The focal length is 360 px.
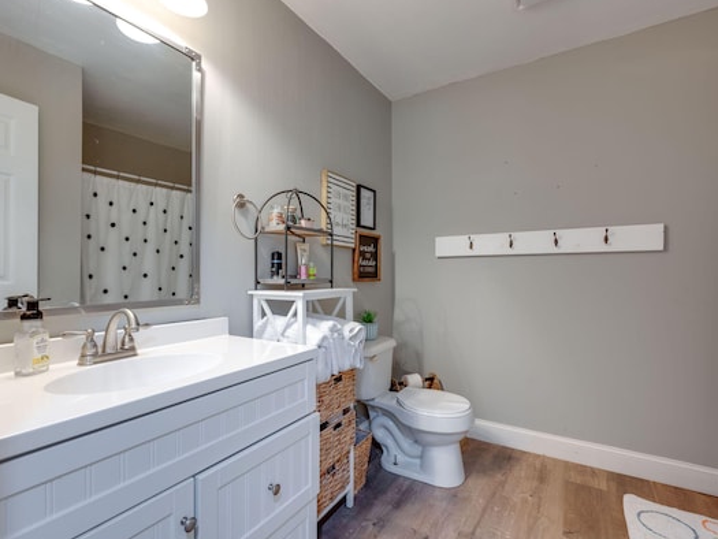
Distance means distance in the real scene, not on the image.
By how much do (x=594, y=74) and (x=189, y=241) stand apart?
7.72 ft

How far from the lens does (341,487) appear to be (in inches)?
62.7

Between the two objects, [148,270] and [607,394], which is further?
[607,394]

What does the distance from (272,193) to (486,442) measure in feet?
6.67

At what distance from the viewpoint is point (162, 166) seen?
1.25 metres

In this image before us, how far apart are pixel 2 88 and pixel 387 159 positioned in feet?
7.11

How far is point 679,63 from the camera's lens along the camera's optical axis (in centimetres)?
196

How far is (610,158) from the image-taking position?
2097 mm

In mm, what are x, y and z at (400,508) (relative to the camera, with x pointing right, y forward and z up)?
(185, 1685, -1113)

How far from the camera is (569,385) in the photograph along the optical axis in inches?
85.5

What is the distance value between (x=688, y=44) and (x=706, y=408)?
6.01 ft

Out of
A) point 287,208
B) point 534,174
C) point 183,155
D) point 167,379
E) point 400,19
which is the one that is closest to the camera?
point 167,379

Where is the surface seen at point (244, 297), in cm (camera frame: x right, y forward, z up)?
(-51, 154, -12)

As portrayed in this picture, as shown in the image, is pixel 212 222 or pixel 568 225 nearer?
pixel 212 222

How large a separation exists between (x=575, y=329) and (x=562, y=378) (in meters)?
0.30

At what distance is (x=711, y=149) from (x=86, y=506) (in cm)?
275

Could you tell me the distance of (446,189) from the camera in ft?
8.32

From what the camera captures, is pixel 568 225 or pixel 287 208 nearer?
pixel 287 208

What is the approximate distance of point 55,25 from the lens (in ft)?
3.23

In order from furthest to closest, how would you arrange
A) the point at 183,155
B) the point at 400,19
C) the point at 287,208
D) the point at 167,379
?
1. the point at 400,19
2. the point at 287,208
3. the point at 183,155
4. the point at 167,379

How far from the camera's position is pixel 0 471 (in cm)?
50

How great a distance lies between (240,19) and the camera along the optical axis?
1.54 meters

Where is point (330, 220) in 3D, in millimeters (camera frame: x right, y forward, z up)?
(-165, 1973, 265)
